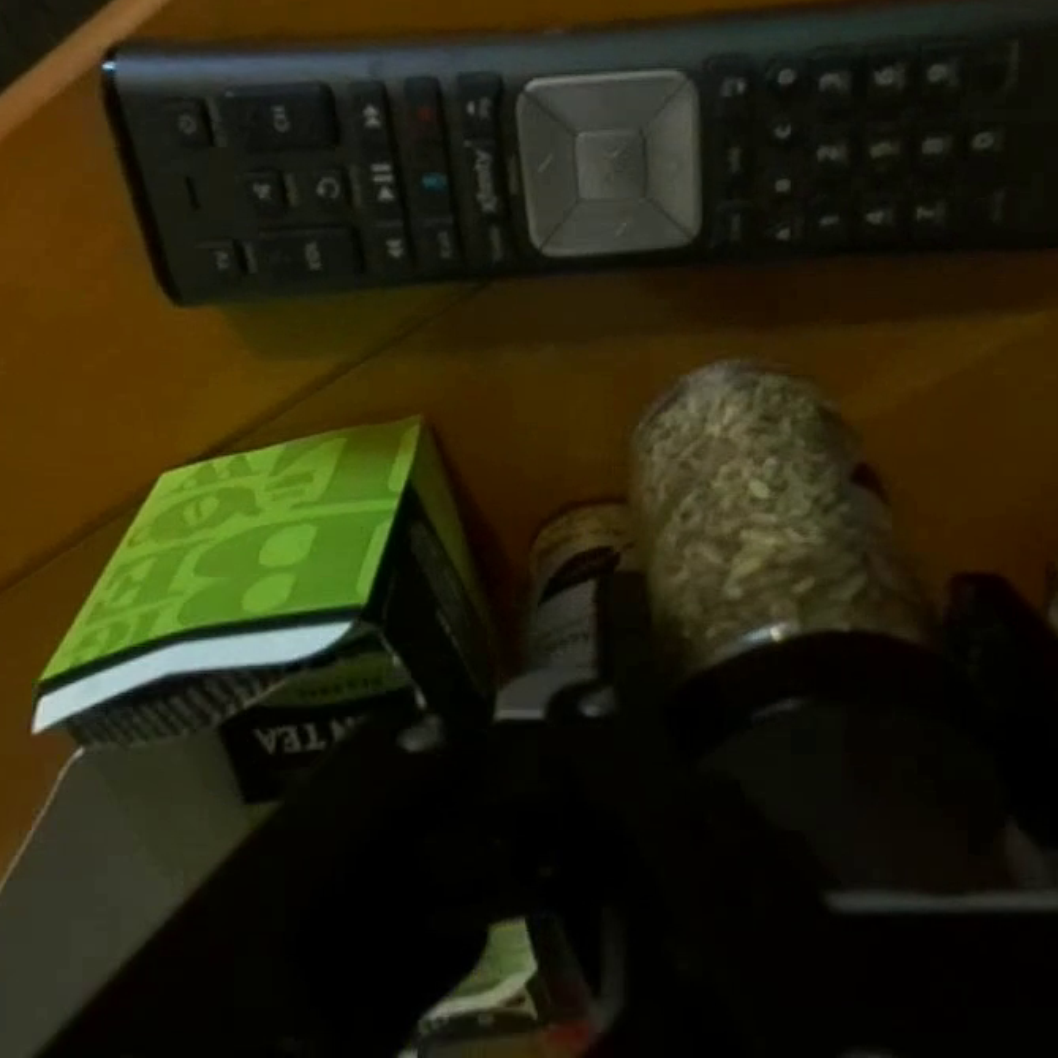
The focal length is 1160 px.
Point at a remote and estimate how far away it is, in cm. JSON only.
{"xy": [873, 122], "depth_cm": 21.4}
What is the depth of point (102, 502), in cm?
29.4
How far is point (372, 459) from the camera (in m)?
0.263
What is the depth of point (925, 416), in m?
0.281
